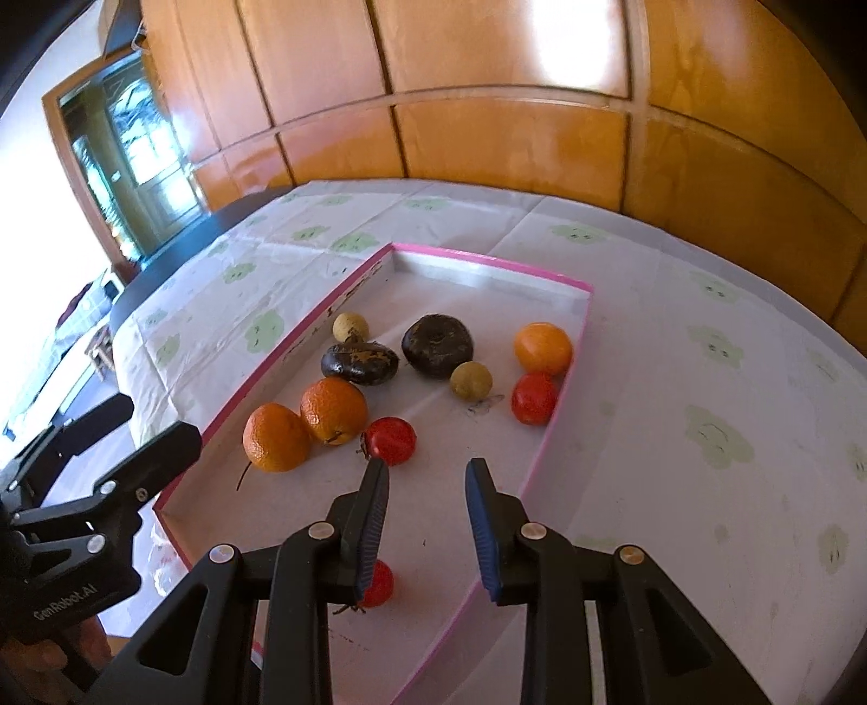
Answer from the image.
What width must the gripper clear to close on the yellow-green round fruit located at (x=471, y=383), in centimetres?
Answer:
2.5 cm wide.
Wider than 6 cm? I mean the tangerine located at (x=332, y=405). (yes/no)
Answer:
no
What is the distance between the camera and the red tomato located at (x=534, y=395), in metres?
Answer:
It's 0.180 m away.
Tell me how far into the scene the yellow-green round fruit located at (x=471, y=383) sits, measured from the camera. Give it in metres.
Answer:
Depth: 0.197 m.
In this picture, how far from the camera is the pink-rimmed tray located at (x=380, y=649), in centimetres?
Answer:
12.5 cm or so.
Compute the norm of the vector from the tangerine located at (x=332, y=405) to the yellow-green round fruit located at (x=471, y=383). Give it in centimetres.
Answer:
About 8.2 cm apart.
